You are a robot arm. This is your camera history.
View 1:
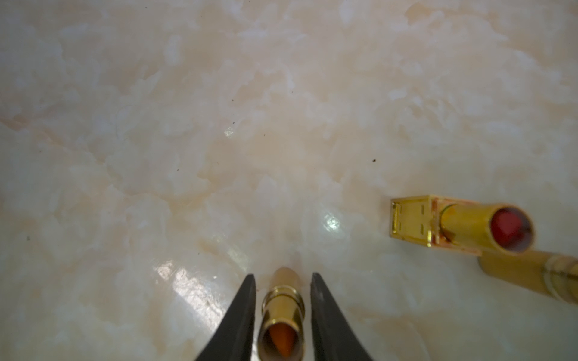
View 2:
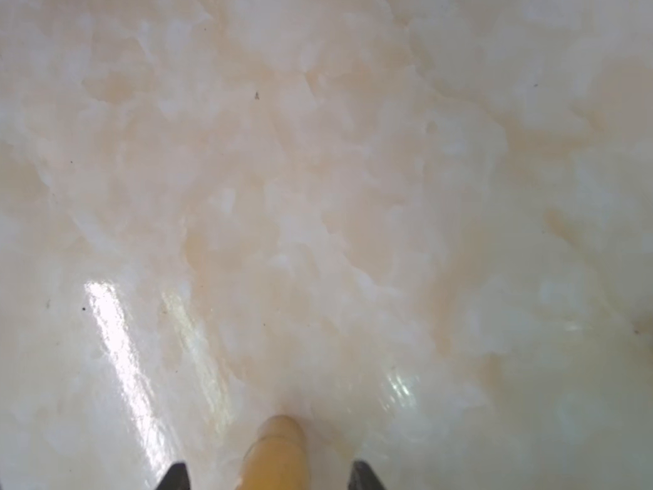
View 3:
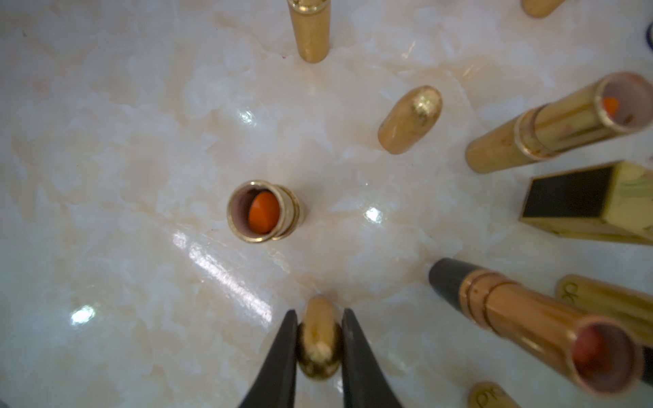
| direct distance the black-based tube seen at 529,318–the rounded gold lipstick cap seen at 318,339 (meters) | 0.061 |
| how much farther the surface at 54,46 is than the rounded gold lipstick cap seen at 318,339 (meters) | 0.061 |
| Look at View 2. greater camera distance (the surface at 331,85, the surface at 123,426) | surface at 331,85 |
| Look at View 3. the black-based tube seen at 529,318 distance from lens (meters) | 0.061 |
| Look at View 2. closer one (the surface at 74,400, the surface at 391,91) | surface at 74,400 |
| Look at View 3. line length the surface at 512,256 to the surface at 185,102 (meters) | 0.191 |
